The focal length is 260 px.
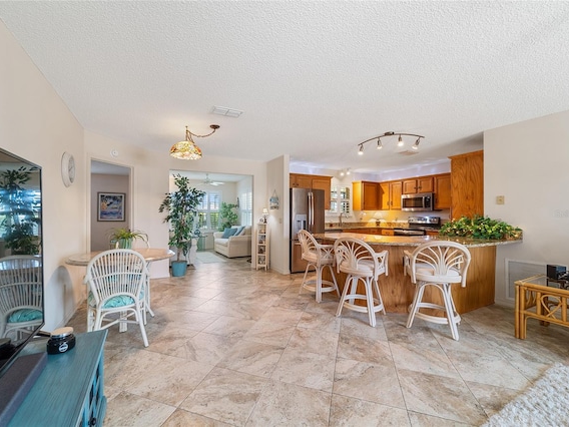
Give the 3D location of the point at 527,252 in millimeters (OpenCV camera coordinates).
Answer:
(3131, 500, 3571)

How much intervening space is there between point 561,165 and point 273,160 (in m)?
4.38

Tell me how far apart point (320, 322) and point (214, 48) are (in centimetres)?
289

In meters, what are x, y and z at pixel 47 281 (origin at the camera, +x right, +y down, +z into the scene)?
(-2.31, 0.66, 2.40)

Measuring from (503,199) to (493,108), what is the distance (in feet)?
4.38

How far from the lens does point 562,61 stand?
2.27 m

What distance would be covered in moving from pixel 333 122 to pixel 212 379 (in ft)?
10.5

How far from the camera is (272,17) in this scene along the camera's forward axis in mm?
1633

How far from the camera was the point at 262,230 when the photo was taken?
6.00 m

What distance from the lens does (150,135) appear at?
400cm

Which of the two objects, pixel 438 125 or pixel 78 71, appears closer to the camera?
pixel 78 71

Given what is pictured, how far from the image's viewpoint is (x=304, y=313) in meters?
3.33

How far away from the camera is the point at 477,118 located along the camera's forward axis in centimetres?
350

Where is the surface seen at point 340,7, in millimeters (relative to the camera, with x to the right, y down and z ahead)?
(324, -1227, 1575)

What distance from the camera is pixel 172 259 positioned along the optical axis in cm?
592

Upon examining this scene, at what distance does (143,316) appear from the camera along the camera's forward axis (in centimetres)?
295

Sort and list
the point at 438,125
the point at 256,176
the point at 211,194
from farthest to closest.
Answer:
1. the point at 211,194
2. the point at 256,176
3. the point at 438,125

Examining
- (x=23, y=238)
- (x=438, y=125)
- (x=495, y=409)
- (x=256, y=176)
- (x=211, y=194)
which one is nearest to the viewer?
(x=23, y=238)

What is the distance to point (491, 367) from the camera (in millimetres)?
2239

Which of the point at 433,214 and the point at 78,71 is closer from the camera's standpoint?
the point at 78,71

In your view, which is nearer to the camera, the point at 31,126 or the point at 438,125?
the point at 31,126

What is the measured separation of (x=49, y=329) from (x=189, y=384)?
65.6 inches

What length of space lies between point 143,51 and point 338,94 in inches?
70.9
